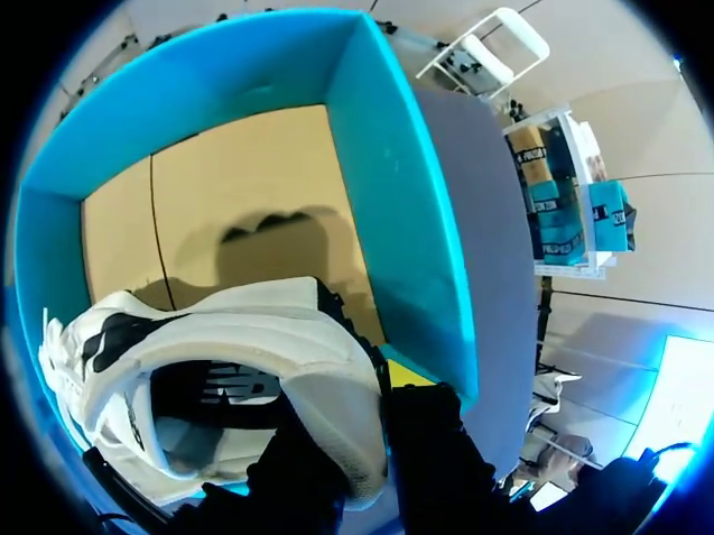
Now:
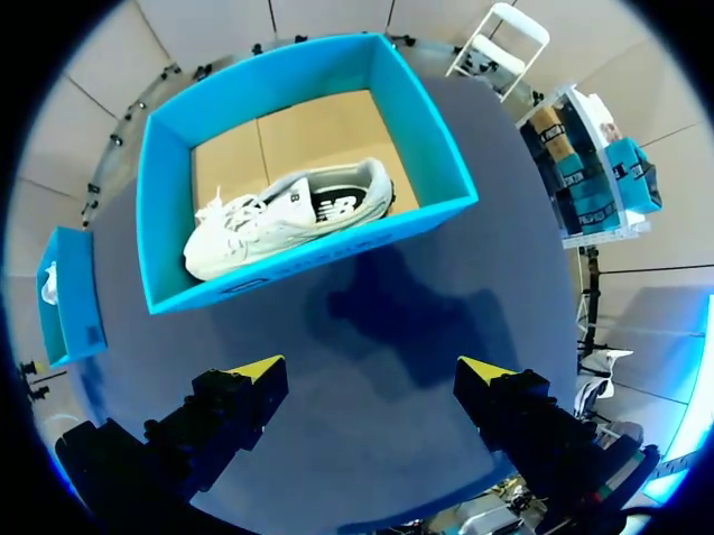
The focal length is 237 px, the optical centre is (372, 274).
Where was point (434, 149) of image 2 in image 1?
[427, 292]
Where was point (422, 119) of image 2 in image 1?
[418, 225]
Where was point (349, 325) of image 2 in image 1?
hidden
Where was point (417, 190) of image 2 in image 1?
[381, 299]
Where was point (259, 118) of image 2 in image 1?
[156, 150]
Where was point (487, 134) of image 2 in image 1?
[483, 187]
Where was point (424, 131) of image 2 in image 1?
[416, 248]
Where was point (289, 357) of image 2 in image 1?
hidden
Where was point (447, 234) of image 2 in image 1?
hidden
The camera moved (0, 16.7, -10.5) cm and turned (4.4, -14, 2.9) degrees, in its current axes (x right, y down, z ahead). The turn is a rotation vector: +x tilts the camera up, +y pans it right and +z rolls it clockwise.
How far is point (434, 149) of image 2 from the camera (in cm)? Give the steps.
Same point in image 1: (427, 292)
Lens distortion: too large to triangulate
Estimated depth ≈ 24.3 cm
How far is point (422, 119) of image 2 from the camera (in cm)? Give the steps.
Same point in image 1: (418, 225)
Lens distortion: too large to triangulate
Estimated depth ≈ 23.8 cm
